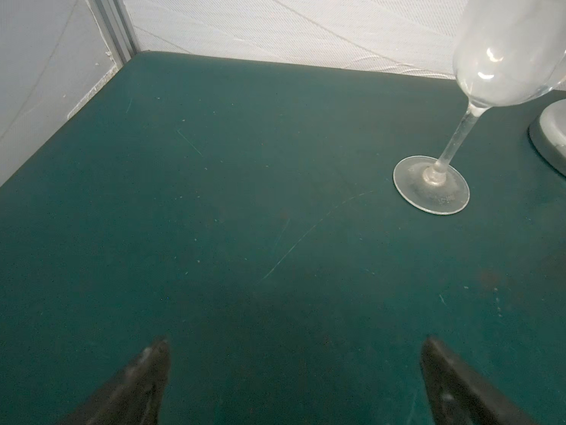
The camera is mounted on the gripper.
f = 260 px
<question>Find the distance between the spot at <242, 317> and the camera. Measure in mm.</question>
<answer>168 mm.</answer>
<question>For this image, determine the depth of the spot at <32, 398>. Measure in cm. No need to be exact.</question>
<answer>15 cm.</answer>
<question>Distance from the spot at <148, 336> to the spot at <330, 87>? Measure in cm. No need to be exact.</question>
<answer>32 cm.</answer>
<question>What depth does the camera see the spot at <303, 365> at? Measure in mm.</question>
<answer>151 mm.</answer>
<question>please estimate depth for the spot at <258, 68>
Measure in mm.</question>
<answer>365 mm.</answer>
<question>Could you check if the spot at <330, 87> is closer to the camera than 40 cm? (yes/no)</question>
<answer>Yes.</answer>
